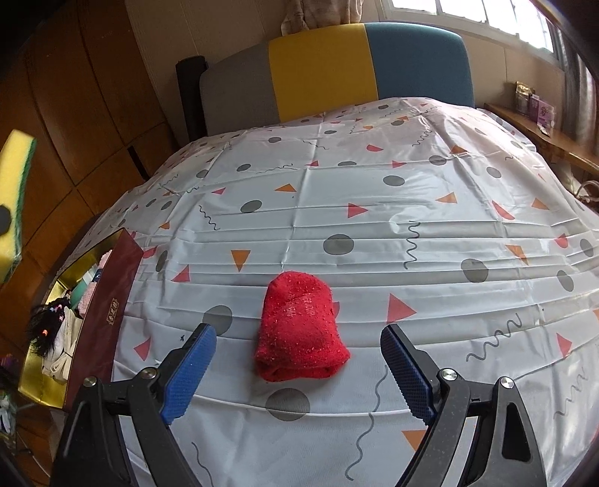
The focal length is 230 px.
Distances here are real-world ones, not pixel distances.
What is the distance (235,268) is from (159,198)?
0.373 m

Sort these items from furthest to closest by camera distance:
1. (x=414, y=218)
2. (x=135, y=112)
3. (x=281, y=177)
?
(x=135, y=112)
(x=281, y=177)
(x=414, y=218)

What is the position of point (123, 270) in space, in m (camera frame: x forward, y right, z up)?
(0.248, -0.237, -0.012)

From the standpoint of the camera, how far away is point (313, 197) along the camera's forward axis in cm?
29.3

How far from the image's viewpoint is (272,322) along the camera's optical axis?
0.156 metres

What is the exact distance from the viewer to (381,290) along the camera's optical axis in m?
0.184

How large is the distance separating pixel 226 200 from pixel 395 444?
0.365 m

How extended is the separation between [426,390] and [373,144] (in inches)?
16.88

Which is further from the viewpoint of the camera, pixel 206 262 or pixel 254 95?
pixel 254 95

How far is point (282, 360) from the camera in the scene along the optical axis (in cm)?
13.4

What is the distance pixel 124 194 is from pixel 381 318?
2.962 ft

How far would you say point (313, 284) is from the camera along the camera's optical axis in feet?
0.605

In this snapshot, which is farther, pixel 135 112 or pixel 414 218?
pixel 135 112

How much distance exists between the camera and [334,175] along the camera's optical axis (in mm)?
325

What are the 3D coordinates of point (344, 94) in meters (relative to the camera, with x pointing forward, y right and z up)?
(0.641, 0.165, 0.585)

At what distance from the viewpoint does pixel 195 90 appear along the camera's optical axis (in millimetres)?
830

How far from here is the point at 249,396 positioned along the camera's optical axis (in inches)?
5.72
